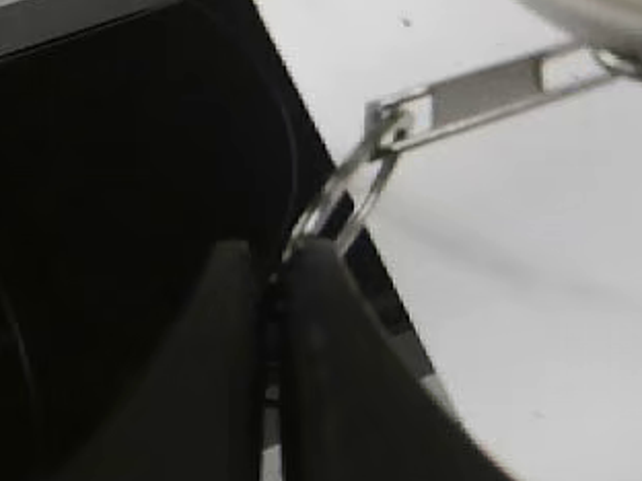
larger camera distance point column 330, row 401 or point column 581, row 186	Point column 581, row 186.
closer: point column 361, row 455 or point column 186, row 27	Point column 361, row 455.
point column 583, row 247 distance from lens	8.9 inches.
